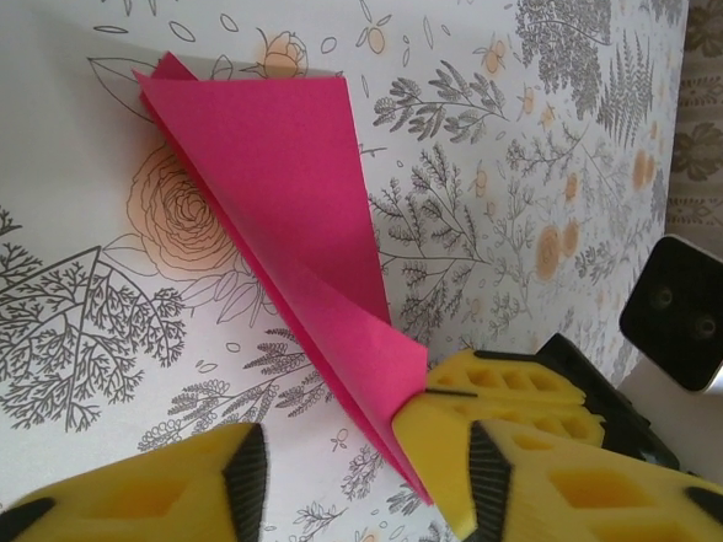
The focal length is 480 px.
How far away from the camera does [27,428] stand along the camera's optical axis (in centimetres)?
11.5

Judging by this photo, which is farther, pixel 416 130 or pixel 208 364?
pixel 416 130

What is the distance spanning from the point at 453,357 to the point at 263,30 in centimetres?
12.2

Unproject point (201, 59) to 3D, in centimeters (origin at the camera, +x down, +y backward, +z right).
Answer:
(-6.0, -13.4, -4.6)

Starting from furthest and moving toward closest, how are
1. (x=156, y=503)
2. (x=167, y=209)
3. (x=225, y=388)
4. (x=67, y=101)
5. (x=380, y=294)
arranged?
(x=380, y=294) > (x=225, y=388) > (x=167, y=209) > (x=67, y=101) > (x=156, y=503)

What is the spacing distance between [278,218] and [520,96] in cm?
18.6

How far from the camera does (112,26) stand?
11.7 centimetres

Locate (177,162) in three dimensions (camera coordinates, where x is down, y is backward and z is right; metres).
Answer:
(-0.030, -0.134, -0.052)

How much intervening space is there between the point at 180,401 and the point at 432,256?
132mm

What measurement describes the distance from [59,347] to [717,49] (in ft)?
2.27

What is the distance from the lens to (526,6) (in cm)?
26.5

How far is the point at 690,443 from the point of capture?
15.9 centimetres

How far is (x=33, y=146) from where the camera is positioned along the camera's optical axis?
108 mm

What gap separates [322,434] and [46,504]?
13.7 cm

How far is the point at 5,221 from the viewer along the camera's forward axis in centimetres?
10.6

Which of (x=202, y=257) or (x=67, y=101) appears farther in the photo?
(x=202, y=257)

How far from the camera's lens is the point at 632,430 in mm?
152

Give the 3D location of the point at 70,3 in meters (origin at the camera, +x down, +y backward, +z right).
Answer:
(-0.063, -0.110, -0.068)

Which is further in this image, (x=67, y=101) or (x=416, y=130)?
(x=416, y=130)

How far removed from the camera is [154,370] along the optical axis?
0.14m

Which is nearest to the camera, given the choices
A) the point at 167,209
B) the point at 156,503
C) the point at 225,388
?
the point at 156,503

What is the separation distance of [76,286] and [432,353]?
0.17m

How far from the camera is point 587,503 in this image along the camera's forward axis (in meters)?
0.07
